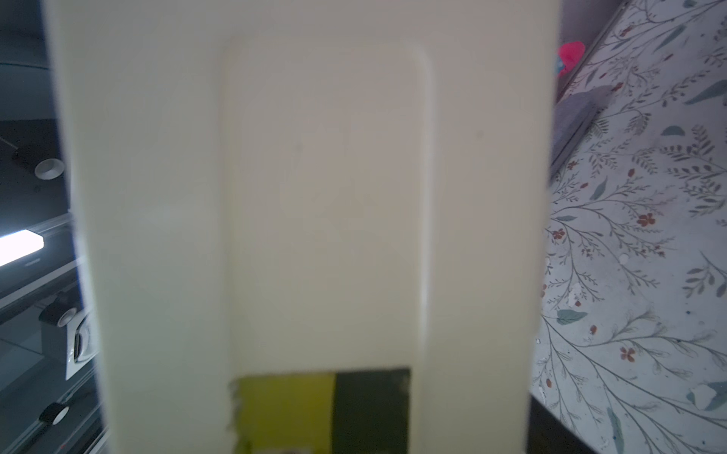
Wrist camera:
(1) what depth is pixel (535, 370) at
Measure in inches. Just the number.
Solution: 12
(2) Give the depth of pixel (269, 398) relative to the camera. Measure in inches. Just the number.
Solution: 2
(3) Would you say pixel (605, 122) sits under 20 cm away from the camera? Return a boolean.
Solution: false
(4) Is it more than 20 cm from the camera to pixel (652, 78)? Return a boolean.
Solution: true
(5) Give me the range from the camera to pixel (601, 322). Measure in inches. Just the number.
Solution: 10
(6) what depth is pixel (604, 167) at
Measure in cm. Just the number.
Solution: 33
